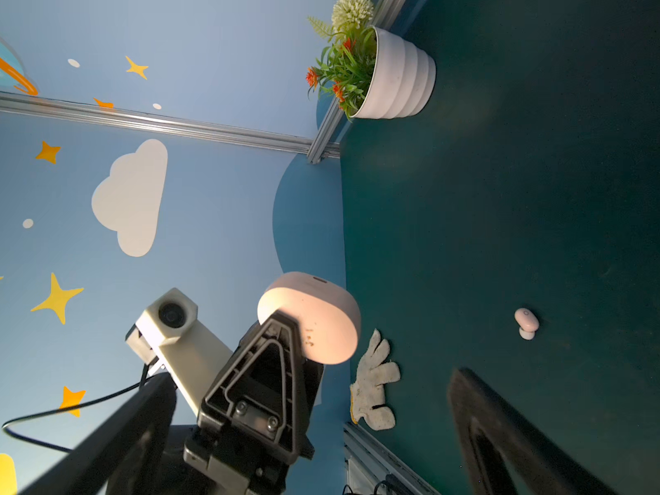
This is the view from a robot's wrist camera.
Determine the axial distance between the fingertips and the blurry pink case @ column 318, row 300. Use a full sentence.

The fingertips would draw even with the blurry pink case @ column 318, row 300 after a forward move of 5.0 cm.

